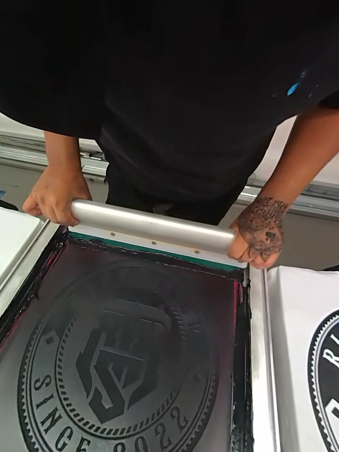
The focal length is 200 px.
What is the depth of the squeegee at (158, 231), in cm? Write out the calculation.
Edge pixels: (73, 228), (244, 265)
Real size ~ 36.7 cm
Size in the image = sqrt((244 - 73)**2 + (265 - 228)**2) = 175 px
Depth = focal length * real size / size in the image = 200 * 36.7 / 175 = 41.9 cm
